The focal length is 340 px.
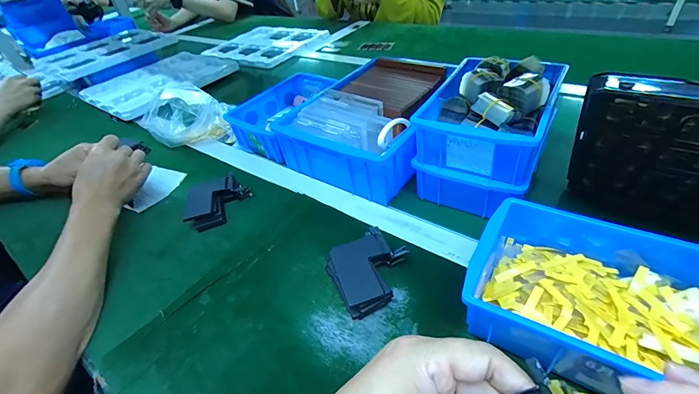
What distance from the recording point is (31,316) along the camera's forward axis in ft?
1.05

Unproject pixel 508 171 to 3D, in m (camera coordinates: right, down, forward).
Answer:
(0.166, -0.027, 0.352)

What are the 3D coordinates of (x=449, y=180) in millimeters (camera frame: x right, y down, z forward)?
(120, -20, 406)

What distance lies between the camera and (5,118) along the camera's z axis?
31.24 inches

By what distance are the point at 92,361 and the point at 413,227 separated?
1.196ft

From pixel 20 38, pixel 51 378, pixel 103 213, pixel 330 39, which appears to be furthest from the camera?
pixel 20 38

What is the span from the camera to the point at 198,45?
118.9 cm

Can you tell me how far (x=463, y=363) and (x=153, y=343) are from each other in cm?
31.4

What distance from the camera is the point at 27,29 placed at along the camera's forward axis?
1.38 metres

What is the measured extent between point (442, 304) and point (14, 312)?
41.7 centimetres

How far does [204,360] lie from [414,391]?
9.43 inches

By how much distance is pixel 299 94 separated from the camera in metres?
0.69

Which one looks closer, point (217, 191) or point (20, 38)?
point (217, 191)

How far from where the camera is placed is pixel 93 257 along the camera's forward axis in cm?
38.5

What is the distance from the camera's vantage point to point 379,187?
0.43 m

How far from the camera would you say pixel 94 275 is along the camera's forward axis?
0.37 meters

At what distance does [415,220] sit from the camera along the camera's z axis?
424 mm

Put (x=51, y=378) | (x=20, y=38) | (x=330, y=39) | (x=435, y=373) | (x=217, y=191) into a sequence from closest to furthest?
(x=435, y=373)
(x=51, y=378)
(x=217, y=191)
(x=330, y=39)
(x=20, y=38)

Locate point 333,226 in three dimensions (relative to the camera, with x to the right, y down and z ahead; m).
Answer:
(-0.021, 0.038, 0.432)

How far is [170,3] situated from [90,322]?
1.51 m

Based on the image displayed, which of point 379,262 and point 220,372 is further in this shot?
point 379,262

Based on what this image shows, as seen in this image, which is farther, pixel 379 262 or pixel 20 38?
pixel 20 38

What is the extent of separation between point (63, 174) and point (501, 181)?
655 millimetres
